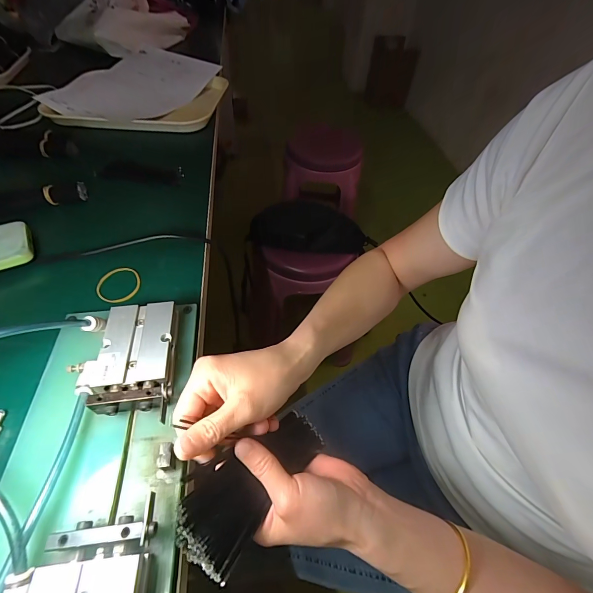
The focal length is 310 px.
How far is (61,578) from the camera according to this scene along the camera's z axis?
168mm

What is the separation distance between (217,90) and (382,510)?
74.8 centimetres

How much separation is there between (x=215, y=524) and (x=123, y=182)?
447mm

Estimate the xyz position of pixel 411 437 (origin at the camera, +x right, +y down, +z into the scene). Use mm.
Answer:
(157, 191, 424)

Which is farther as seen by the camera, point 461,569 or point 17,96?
point 17,96

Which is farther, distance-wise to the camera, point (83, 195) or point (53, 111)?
point (53, 111)

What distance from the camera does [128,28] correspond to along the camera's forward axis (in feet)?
2.421

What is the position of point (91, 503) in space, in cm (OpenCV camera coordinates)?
(-13.6, 13.7, 20.7)

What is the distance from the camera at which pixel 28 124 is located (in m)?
0.526

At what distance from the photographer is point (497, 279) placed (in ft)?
0.778

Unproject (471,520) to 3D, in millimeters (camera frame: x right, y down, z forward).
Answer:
(192, 246, 343)

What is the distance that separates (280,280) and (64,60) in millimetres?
748

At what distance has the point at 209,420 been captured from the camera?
210 mm

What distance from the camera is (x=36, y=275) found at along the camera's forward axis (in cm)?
33.4

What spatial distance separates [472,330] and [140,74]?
29.78 inches

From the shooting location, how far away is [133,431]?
0.233 m

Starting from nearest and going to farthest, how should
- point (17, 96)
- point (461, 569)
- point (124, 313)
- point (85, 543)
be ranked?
point (85, 543) → point (461, 569) → point (124, 313) → point (17, 96)

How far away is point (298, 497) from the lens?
0.209 m

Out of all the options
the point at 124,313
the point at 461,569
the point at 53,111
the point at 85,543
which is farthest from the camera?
the point at 53,111

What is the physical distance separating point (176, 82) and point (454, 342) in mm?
696

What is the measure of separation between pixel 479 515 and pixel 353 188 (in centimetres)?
102.3

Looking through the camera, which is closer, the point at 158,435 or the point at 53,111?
the point at 158,435

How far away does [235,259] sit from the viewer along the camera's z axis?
88.8 cm
